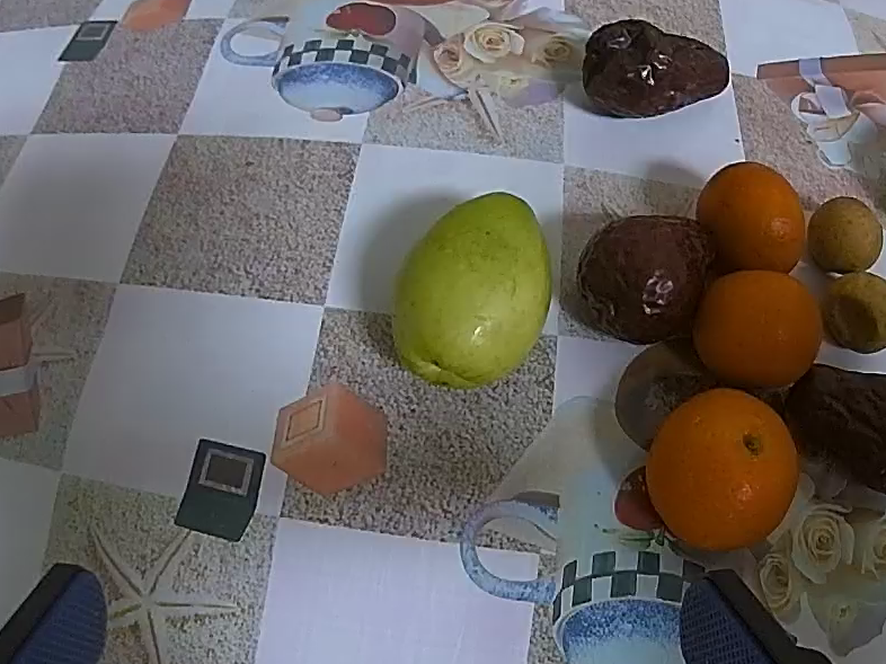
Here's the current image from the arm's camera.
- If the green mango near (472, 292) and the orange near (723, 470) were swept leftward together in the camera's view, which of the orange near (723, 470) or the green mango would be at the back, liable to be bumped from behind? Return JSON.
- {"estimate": "the orange"}
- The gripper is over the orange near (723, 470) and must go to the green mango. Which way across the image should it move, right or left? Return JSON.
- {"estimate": "left"}
